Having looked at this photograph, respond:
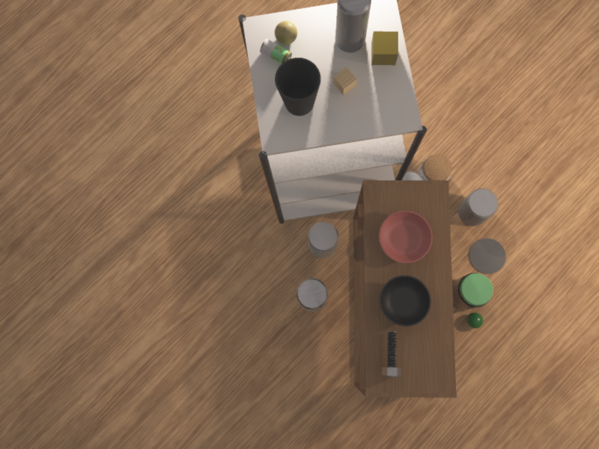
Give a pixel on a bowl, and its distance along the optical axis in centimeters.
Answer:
(405, 236), 124.6 centimeters

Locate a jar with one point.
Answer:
[436,168]

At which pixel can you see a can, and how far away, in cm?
(478, 206), 151.5 cm

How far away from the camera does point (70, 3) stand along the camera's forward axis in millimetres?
1769

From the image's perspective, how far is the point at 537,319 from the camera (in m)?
1.569

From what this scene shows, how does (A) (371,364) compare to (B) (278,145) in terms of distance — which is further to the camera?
(A) (371,364)

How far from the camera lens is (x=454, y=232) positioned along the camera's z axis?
63.63 inches

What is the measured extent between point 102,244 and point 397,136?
32.40 inches

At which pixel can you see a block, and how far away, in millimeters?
[344, 81], 1066 millimeters

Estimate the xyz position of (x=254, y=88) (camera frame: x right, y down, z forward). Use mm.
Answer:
(-78, -235, 1098)

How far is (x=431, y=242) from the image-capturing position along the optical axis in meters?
1.227

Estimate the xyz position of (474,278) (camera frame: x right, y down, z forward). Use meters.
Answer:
(0.399, 0.124, 1.448)

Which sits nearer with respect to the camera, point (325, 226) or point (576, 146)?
point (325, 226)

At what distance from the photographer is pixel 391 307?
1221mm

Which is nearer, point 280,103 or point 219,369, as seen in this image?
point 280,103

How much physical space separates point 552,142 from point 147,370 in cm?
118.8

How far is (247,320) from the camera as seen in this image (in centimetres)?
158.8

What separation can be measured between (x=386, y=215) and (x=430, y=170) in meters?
0.334

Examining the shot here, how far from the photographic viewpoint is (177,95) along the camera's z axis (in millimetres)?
1708

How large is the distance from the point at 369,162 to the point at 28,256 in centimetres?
93.8

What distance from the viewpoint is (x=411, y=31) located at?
5.658 ft
